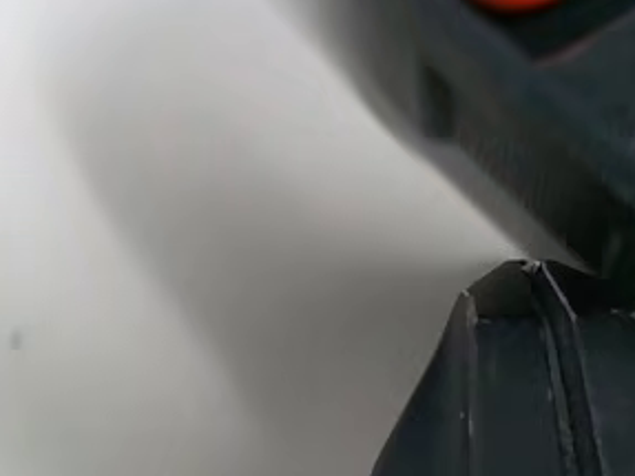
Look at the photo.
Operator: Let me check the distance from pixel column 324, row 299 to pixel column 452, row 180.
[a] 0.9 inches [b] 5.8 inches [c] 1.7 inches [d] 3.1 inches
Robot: a
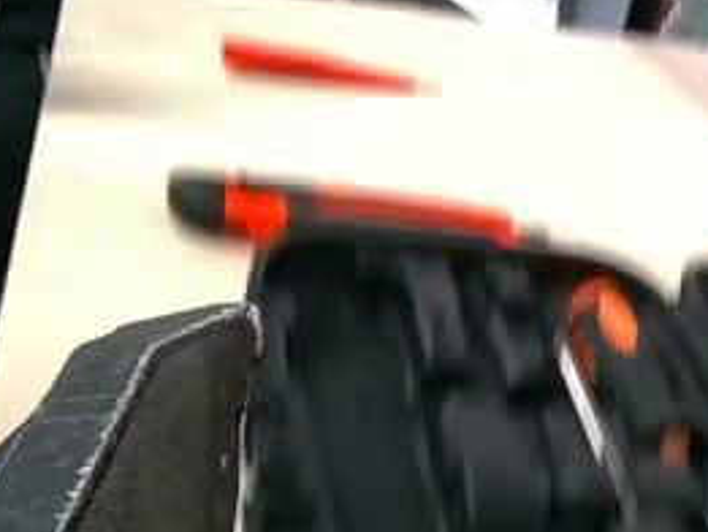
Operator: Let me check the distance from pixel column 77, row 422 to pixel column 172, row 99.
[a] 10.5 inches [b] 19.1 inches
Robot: b
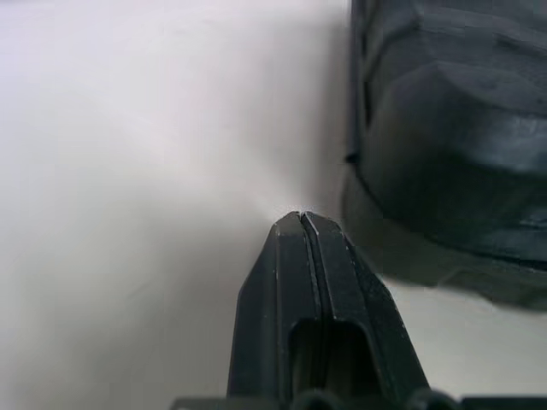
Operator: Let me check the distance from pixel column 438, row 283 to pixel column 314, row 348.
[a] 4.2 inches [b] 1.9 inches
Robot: b
